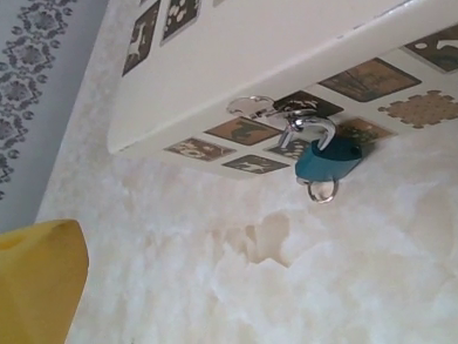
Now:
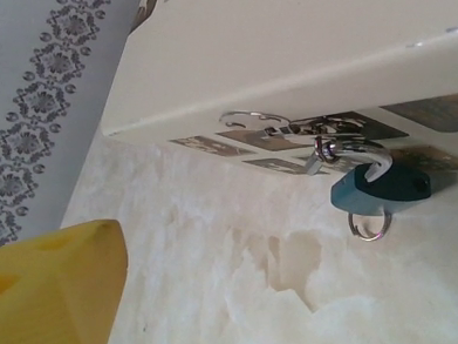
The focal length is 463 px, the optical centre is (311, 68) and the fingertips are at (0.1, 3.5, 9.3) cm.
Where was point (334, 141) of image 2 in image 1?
[299, 117]
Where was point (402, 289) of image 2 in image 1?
[350, 226]
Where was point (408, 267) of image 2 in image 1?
[353, 211]
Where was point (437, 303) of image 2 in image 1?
[374, 227]
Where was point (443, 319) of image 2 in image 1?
[379, 236]
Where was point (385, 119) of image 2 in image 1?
[328, 96]
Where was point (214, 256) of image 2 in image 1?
[197, 258]
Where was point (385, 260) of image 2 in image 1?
[337, 212]
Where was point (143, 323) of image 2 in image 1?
[129, 339]
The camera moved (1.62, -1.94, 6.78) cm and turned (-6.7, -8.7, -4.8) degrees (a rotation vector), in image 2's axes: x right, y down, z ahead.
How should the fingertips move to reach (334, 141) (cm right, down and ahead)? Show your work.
Same point in image 1: (299, 117)
Lens distortion: small
Without the rotation = (299, 117) rotated by (6.7, 8.7, 4.8) degrees = (368, 65)
Shift in y = 65 - 141 = -76 px
Pixels from centre = 65 - 68 = -3 px
Depth = (focal length * move down - pixels from centre * move ahead) / shift = (463 * (-1.94) - (-3) * 6.78) / (-76) = (-898.22 - (-20.34)) / (-76) = -877.88 / (-76) = 11.6 cm
Right of the camera = (x - centre x) * depth / focal length = (334 - 311) * 11.6 / 463 = 0.6 cm
Down from the camera = (y - centre y) * depth / focal length = (141 - 68) * 11.6 / 463 = 1.8 cm
Offset = (right, down, depth) - fingertips = (0.6, 1.8, 11.6) - (0.1, 3.5, 9.3) = (0.5, -1.7, 2.3) cm
Between the fingers? no
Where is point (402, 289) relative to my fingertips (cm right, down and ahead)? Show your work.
Same point in image 1: (350, 226)
Lens distortion: small
Without the rotation = (350, 226) rotated by (6.7, 8.7, 4.8) degrees = (409, 176)
Shift in y = 176 - 289 = -113 px
Pixels from centre = 176 - 68 = 108 px
Depth = (focal length * move down - pixels from centre * move ahead) / shift = (463 * (-1.94) - 108 * 6.78) / (-113) = (-898.22 - 732.24) / (-113) = -1630.46 / (-113) = 14.4 cm
Right of the camera = (x - centre x) * depth / focal length = (402 - 311) * 14.4 / 463 = 2.8 cm
Down from the camera = (y - centre y) * depth / focal length = (289 - 68) * 14.4 / 463 = 6.9 cm
Offset = (right, down, depth) - fingertips = (2.8, 6.9, 14.4) - (0.1, 3.5, 9.3) = (2.7, 3.4, 5.1) cm
Between the fingers? no
